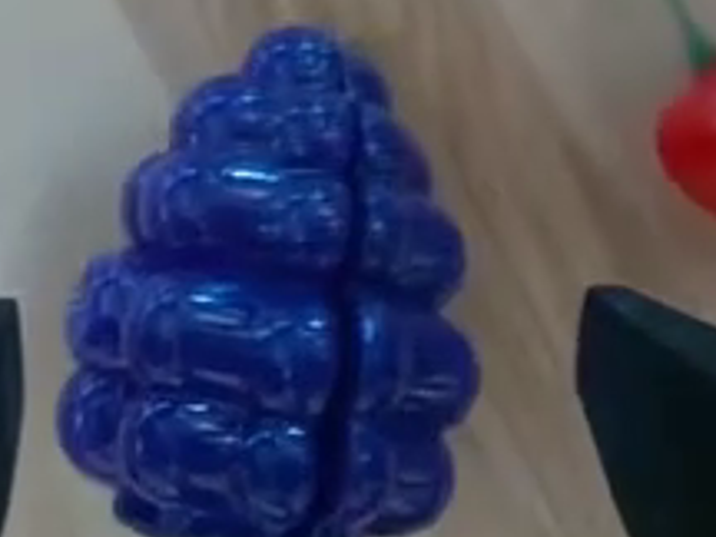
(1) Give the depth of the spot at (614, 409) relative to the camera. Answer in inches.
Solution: 4.1
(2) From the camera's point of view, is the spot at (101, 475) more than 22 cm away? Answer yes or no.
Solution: no
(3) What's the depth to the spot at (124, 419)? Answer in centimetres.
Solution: 11.9
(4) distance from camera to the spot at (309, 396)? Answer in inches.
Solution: 4.5
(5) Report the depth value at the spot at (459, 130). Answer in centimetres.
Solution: 15.4
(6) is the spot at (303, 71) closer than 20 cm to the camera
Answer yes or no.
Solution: yes
